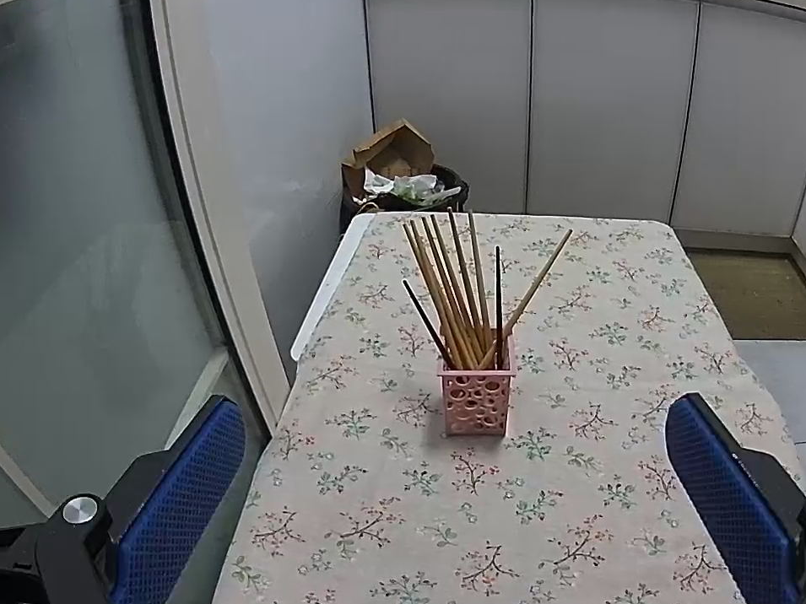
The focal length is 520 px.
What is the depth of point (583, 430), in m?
0.552
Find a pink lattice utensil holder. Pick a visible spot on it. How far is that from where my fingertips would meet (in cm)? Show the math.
Where the fingertips would meet: at (457, 393), depth ≈ 13.1 cm
Pink lattice utensil holder: at (474, 396), depth ≈ 52.0 cm
Forward = object depth − fingertip depth = 52.0 − 13.1 = 38.9 cm
Right of the fingertips ≈ 1.7 cm
Down from the fingertips ≈ 10.7 cm
Total distance = √(forward² + right² + down²) = √(38.9² + 1.7² + 10.7²) = 40.4 cm
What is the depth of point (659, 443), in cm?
52.6
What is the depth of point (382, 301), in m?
0.745
